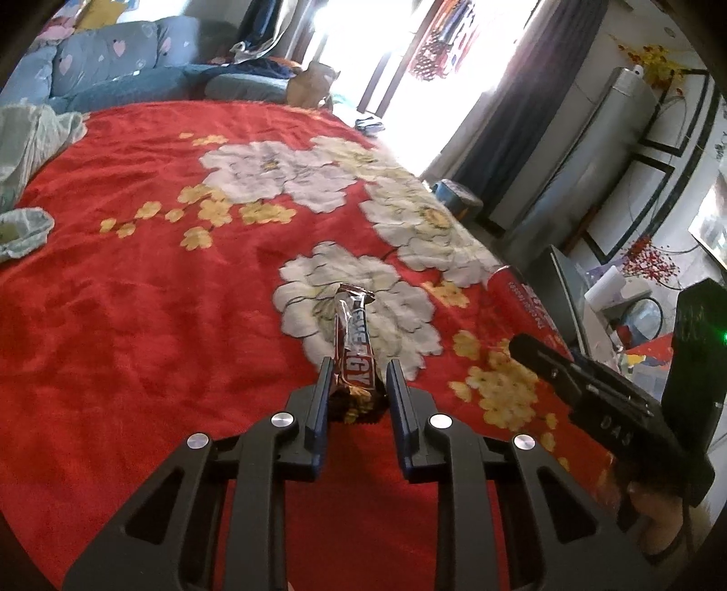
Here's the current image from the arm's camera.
Between the spot at (300,488) and the spot at (568,431), the one lying at greater depth is the spot at (568,431).
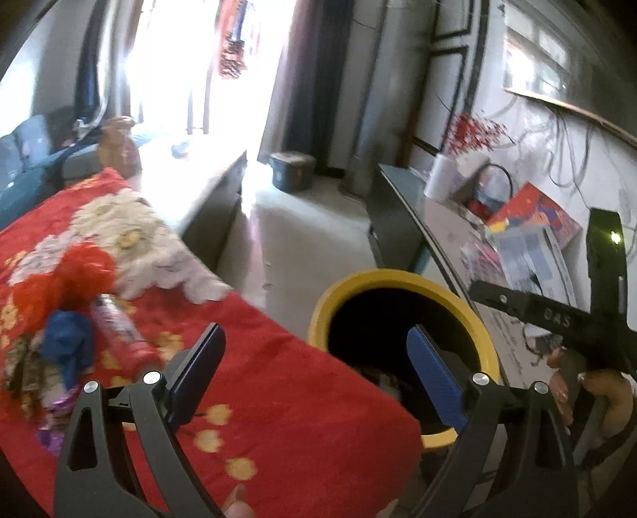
Between the spot at (405,123) and the spot at (134,313), the one lying at greater depth is the spot at (405,123).
